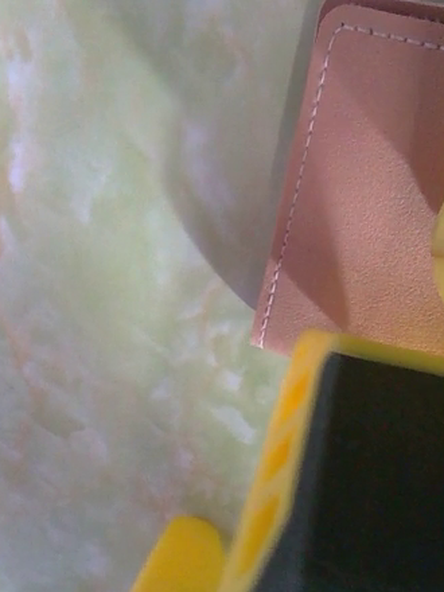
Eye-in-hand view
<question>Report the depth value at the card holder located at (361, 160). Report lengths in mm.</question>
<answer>about 102 millimeters</answer>
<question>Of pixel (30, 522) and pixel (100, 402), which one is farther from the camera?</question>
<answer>pixel (30, 522)</answer>
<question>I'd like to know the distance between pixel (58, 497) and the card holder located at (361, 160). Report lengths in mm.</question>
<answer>about 162 millimeters</answer>
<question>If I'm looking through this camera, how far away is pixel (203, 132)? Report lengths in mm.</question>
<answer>about 119 millimeters</answer>
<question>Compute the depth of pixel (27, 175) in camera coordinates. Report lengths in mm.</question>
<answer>about 143 millimeters</answer>
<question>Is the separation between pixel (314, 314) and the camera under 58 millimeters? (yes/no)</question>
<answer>no</answer>
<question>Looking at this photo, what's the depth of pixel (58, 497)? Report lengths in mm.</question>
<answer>about 197 millimeters</answer>
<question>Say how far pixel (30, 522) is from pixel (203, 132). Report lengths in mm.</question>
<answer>about 169 millimeters</answer>
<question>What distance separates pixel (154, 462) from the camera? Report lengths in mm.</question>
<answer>about 171 millimeters</answer>
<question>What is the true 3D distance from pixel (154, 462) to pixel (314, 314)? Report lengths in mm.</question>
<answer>about 83 millimeters</answer>
